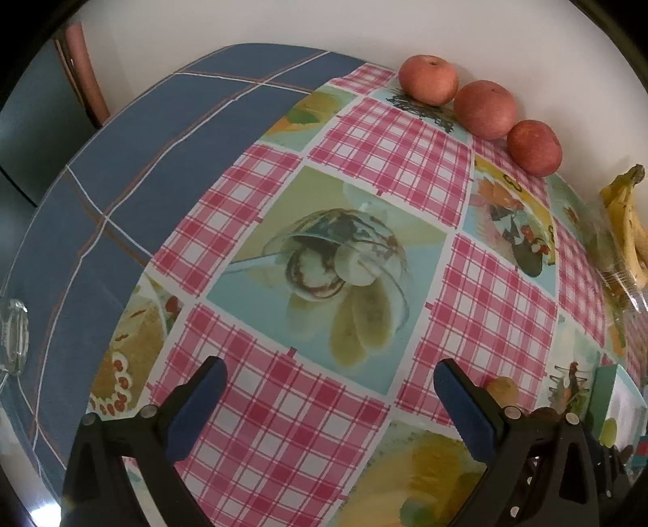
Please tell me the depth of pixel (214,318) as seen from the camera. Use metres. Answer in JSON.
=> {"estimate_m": 0.128}
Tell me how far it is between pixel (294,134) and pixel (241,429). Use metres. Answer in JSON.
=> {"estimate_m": 0.213}
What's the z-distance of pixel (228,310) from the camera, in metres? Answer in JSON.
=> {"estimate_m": 0.131}
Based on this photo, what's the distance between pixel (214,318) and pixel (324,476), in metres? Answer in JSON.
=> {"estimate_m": 0.107}
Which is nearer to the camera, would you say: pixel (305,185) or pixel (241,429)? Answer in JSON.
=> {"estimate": "pixel (241,429)"}
